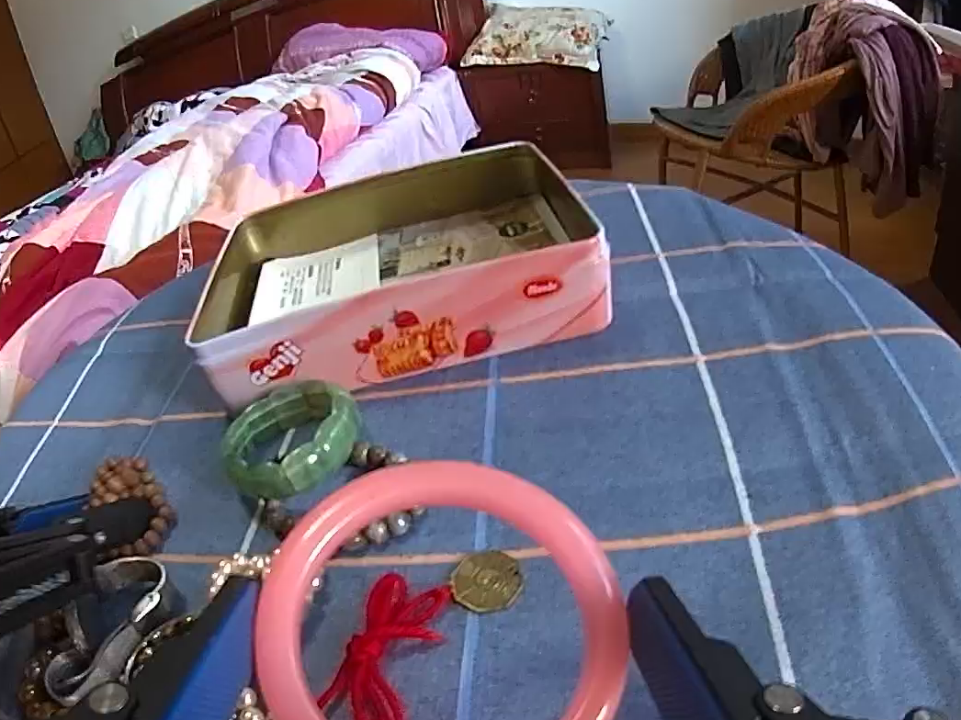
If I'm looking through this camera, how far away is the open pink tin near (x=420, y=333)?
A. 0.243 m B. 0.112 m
A
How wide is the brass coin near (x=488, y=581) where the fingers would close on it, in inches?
0.9 in.
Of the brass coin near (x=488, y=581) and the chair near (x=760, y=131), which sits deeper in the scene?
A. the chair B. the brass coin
A
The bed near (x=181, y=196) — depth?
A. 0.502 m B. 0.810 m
B
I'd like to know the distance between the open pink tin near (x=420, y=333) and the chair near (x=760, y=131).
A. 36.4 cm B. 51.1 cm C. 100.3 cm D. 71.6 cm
C
